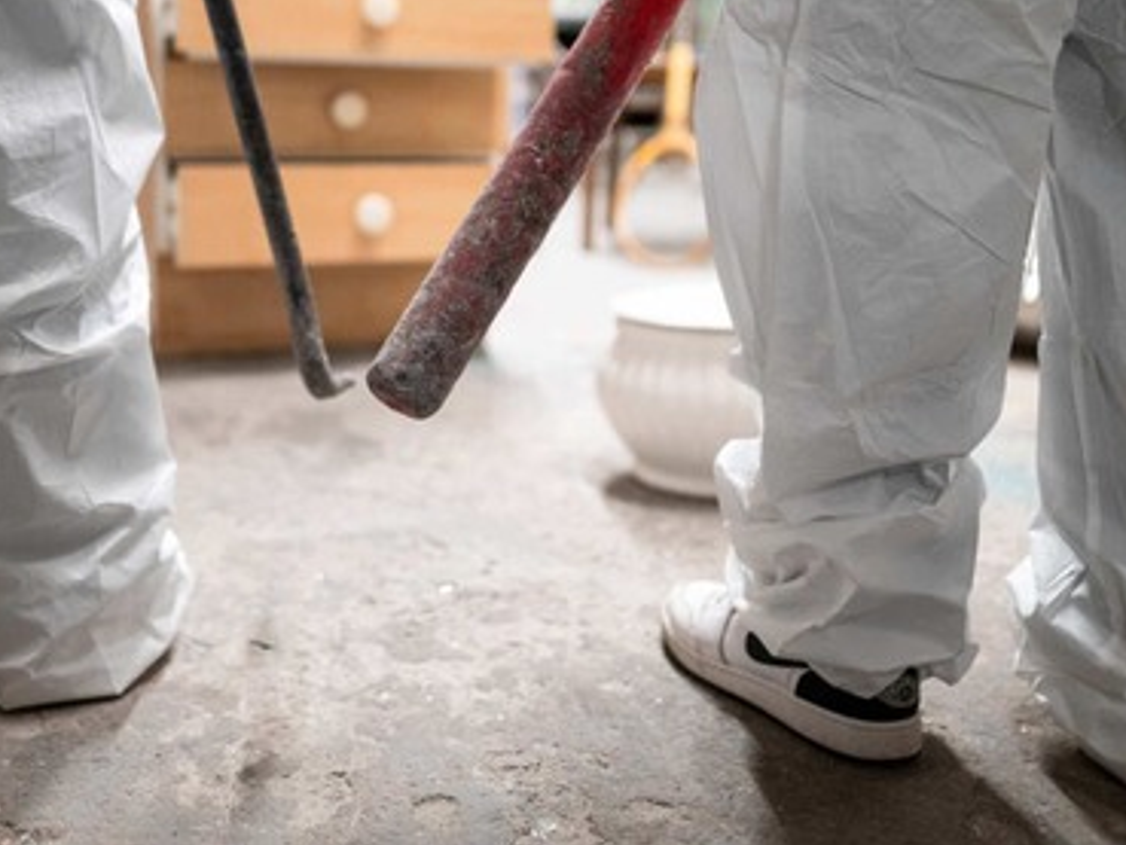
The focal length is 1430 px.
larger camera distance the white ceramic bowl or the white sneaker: white ceramic bowl
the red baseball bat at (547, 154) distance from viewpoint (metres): 1.107
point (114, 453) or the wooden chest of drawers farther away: wooden chest of drawers
